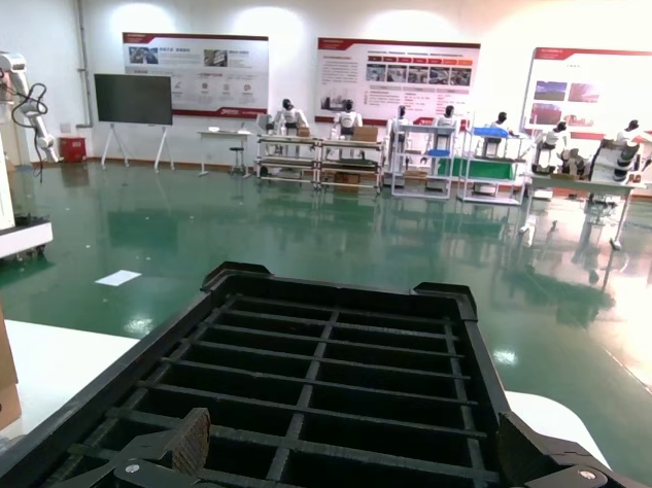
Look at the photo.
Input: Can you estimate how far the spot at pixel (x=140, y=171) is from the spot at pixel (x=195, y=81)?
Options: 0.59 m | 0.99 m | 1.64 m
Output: 1.64 m
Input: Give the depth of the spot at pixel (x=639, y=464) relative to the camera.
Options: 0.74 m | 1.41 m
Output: 1.41 m
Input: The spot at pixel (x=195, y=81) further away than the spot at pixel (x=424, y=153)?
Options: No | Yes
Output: Yes
